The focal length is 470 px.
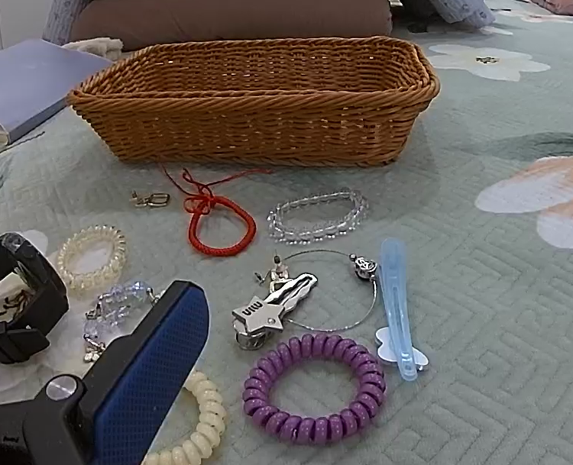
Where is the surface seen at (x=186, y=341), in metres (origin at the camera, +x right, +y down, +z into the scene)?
(-0.024, 0.026, 0.108)

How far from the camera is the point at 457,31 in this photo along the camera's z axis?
78.7 centimetres

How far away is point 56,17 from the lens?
2.650 feet

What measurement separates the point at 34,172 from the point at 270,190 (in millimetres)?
232

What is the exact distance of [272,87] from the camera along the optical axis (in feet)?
1.505

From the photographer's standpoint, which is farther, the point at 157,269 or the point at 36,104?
the point at 36,104

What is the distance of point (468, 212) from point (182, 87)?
0.337m

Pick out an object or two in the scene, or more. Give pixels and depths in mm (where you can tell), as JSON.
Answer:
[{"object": "purple coil tie", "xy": [315, 388]}, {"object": "silver key ring", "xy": [279, 304]}, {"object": "blue hair clip", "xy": [397, 315], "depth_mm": 208}, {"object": "red cord bracelet", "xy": [218, 224]}, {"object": "black watch", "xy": [8, 304]}, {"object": "brown wicker basket", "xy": [260, 109], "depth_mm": 301}]

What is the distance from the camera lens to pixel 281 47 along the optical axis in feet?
1.475

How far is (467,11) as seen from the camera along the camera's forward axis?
2.381 ft

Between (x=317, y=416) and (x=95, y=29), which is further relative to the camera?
(x=95, y=29)

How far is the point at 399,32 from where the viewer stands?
2.556ft

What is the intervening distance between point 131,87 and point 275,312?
30.9 centimetres

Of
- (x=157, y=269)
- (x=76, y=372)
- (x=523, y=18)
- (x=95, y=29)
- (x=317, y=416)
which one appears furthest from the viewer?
(x=523, y=18)

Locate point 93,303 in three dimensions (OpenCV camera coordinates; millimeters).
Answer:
(-108, 42, 243)

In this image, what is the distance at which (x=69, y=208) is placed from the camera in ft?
1.079

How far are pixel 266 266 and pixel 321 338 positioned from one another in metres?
0.070

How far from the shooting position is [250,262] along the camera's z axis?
26.1 cm
